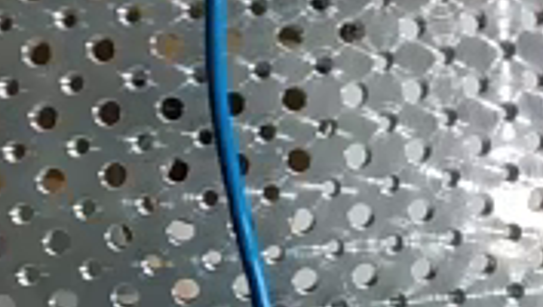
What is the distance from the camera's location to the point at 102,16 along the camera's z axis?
0.299 m

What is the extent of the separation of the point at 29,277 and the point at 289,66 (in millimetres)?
109

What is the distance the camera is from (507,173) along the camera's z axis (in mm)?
311

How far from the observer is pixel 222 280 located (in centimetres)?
30.2

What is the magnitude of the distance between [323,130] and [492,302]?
0.081 meters

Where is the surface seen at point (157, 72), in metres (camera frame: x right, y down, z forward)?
(-0.036, -0.026, 0.300)

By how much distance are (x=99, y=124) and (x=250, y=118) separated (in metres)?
0.048

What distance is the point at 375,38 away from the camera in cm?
30.5

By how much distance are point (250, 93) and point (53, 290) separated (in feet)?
0.296

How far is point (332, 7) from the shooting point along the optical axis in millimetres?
304

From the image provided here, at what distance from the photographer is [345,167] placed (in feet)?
0.998

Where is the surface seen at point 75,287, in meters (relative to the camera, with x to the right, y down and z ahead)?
(-0.064, 0.043, 0.298)

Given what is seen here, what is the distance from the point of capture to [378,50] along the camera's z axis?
0.306 metres

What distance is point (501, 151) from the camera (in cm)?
30.8

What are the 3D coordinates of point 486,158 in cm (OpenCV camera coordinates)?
(7.1, 0.2, 30.7)

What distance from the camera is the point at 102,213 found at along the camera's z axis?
0.299 metres

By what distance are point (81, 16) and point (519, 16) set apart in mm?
141

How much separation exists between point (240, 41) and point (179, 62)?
0.068 feet
